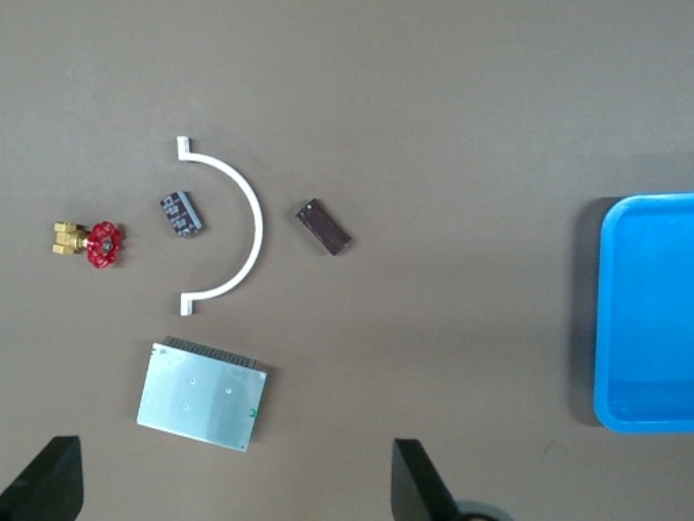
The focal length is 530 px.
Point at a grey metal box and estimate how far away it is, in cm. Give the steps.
Position in the image: (203, 391)
Endpoints: (145, 378), (257, 407)
Span in pixels = sqrt((257 - 145)^2 + (407 - 378)^2) = 116 px
True span ≈ 12.9 cm
Depth = focal length * true span / span in pixels = 530 * 12.9 / 116 = 58.9 cm
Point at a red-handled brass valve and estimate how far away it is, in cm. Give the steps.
Position in the image: (72, 238)
Endpoints: (53, 244), (120, 244)
Span in pixels = 120 - 53 = 67 px
True span ≈ 7.5 cm
Depth = focal length * true span / span in pixels = 530 * 7.5 / 67 = 59.3 cm
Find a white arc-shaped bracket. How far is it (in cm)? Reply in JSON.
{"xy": [188, 297], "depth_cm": 58.8}
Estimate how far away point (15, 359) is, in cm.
63.2
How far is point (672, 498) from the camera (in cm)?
61.9
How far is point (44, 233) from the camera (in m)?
0.610
